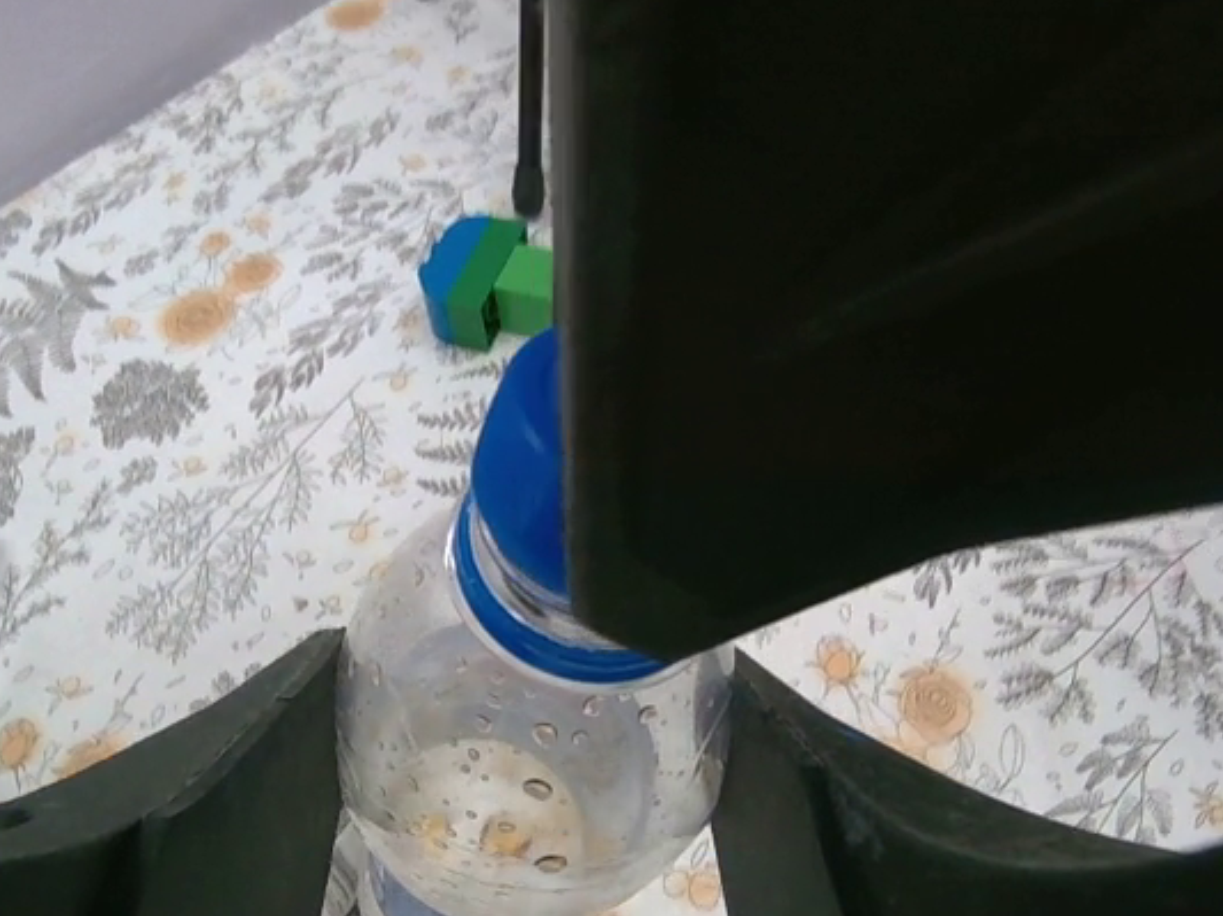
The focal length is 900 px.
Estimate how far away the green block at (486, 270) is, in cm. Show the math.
Physical size ≈ 6.6 cm
Edge pixels: (466, 344), (500, 220)
Apparent size = √((500 − 466)² + (344 − 220)²) = 129 px
Distance = focal length × physical size / apparent size = 900 × 6.6 / 129 = 46.0 cm
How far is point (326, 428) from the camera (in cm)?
43.9
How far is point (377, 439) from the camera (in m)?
0.432
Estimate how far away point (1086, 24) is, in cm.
3.7
